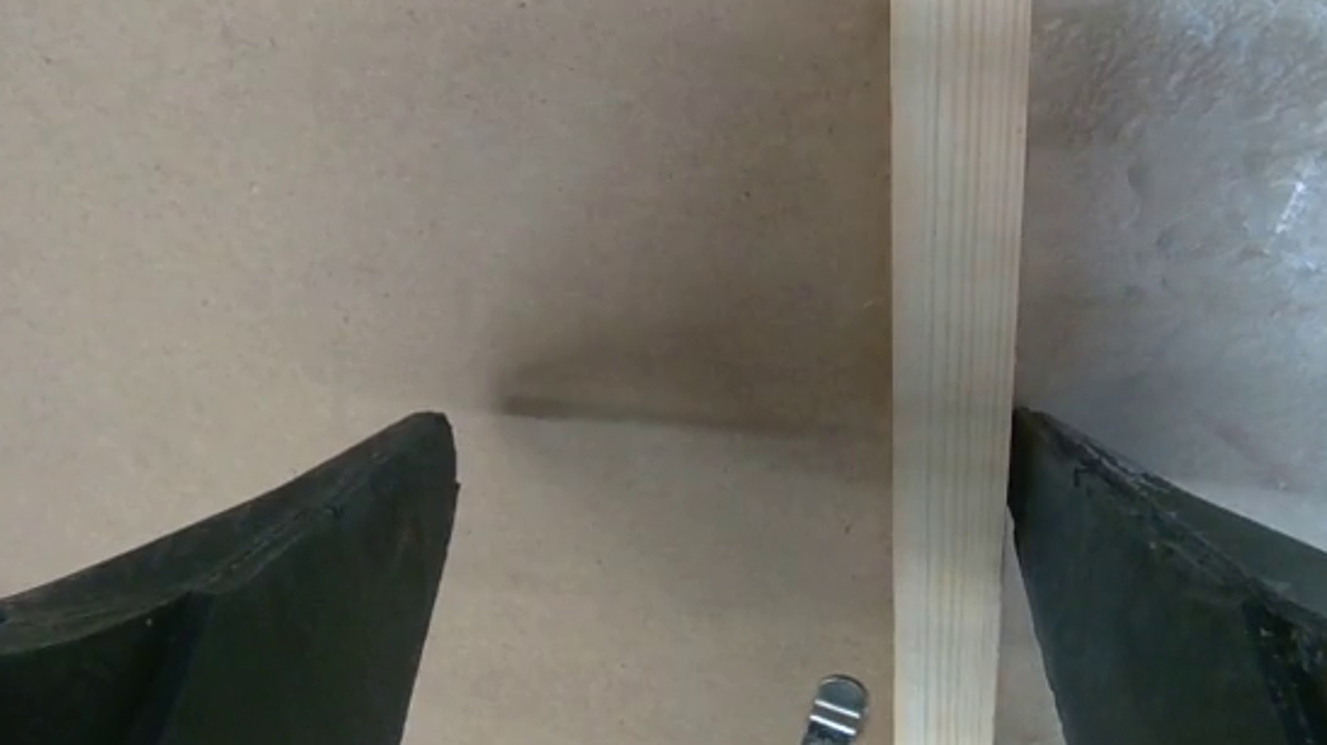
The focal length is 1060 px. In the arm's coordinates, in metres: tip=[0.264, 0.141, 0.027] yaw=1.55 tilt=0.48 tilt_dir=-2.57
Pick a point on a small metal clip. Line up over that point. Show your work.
Small metal clip: at (838, 712)
Spot straight below the gripper: (747, 402)
Error right in the picture ≈ 0.016 m
Error up in the picture ≈ -0.056 m
Picture right, in the arm's axes = (cos(yaw), sin(yaw)) = (cos(1.55), sin(1.55)) = (0.021, 1.000)
Picture up, in the arm's axes = (-sin(yaw), cos(yaw)) = (-1.000, 0.021)
Move = error right * picture right + error up * picture up = 0.016 * (0.021, 1.000) + (-0.056) * (-1.000, 0.021) = (0.056, 0.015) m
New position = tip + move = (0.264, 0.141) + (0.056, 0.015) = (0.320, 0.156) m
Length of the move = sqrt(0.056^2 + 0.015^2) = 0.058 m
Lined up already (within 0.02 m)? 0.058 >= 0.02, so no
